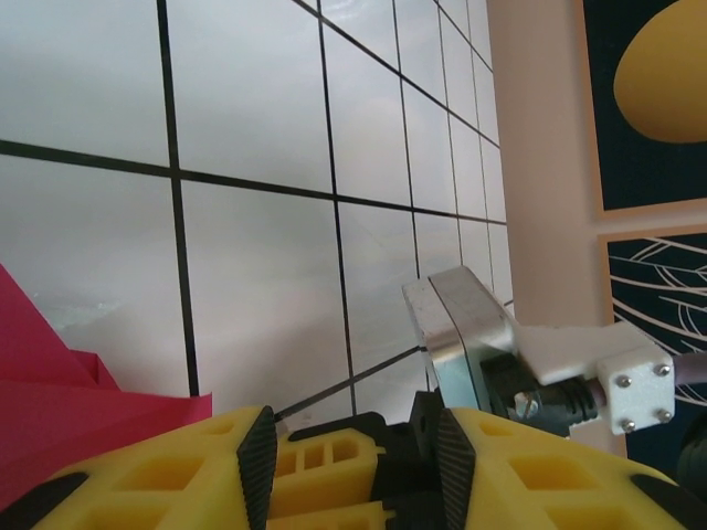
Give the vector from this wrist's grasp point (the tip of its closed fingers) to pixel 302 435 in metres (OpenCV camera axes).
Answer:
(-0.021, 0.032, 0.077)

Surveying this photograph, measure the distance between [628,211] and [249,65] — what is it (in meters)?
0.54

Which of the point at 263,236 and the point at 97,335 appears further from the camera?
the point at 263,236

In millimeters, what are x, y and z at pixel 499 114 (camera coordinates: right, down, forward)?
(210, -218, 617)

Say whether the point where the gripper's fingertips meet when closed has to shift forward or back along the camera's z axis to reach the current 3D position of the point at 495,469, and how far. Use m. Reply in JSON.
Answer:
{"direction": "back", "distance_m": 0.029}

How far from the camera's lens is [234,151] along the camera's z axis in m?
0.18

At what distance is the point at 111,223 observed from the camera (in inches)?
5.27

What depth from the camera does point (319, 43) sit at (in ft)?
0.78

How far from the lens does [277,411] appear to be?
0.19m

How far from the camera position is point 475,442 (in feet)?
0.24

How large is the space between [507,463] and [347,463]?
0.315ft

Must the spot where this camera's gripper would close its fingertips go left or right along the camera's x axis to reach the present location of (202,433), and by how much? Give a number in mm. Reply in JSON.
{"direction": "left", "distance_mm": 28}

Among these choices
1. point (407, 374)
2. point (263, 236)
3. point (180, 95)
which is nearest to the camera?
point (180, 95)

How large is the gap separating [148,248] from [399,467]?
112 mm

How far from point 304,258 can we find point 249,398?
0.07 m

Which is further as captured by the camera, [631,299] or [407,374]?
[631,299]

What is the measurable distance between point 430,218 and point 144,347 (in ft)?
0.84

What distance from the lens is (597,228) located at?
57.0 centimetres

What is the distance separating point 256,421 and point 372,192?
0.21m

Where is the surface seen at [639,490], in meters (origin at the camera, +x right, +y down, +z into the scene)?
(0.039, 0.031, 0.059)

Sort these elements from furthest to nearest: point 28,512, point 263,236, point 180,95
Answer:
1. point 263,236
2. point 180,95
3. point 28,512

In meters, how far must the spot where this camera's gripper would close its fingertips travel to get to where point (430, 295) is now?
0.06

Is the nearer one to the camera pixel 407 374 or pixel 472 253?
pixel 407 374

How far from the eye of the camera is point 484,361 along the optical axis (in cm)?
11.4

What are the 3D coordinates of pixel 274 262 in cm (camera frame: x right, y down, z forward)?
(-3.4, -0.2, 19.5)

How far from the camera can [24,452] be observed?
0.11m

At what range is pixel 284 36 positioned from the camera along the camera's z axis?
0.695ft
